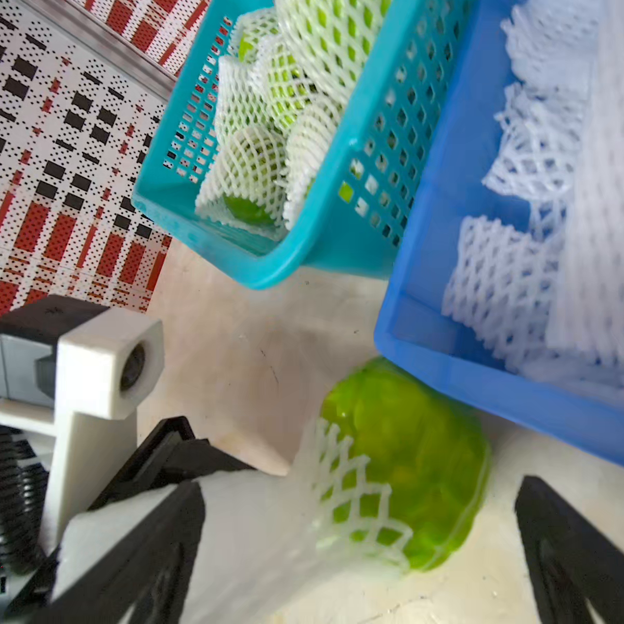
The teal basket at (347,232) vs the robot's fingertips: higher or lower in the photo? Higher.
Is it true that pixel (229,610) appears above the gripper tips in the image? No.
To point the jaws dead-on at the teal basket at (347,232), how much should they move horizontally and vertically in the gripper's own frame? Left: 0.1 in, up: 1.8 in.
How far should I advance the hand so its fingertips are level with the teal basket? 3.7 in.
